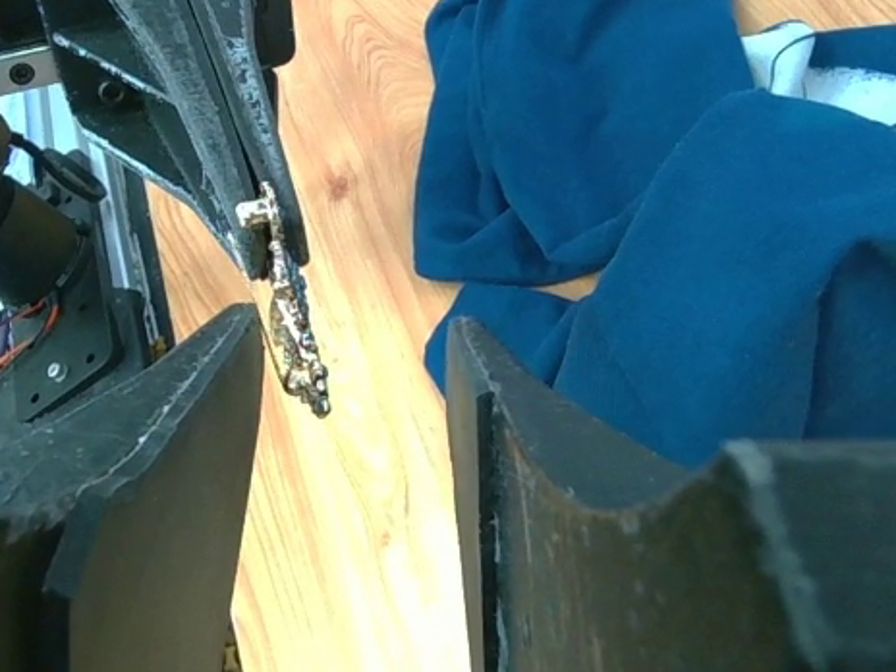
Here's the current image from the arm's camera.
axial distance tip to the cloth at [885, 215]: 3 centimeters
end effector lateral offset to the cloth at [885, 215]: right 11 centimeters
